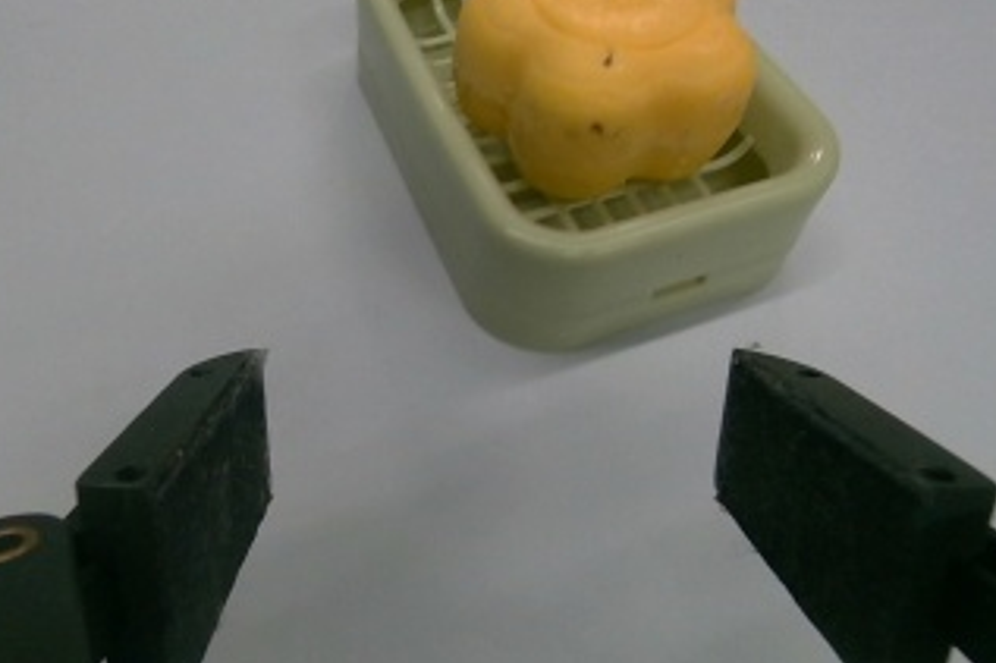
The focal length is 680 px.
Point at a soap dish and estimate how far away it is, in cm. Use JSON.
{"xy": [570, 271], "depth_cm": 13.7}
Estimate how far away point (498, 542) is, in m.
0.137
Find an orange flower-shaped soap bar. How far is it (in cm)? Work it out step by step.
Pixel: (604, 64)
Edges: (457, 87), (752, 87)
Apparent span = 752 - 457 = 295 px
Actual span ≈ 6.2 cm
Depth = focal length · actual span / apparent span = 680 · 6.2 / 295 = 14.3 cm
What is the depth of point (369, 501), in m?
0.141
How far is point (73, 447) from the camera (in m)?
0.147
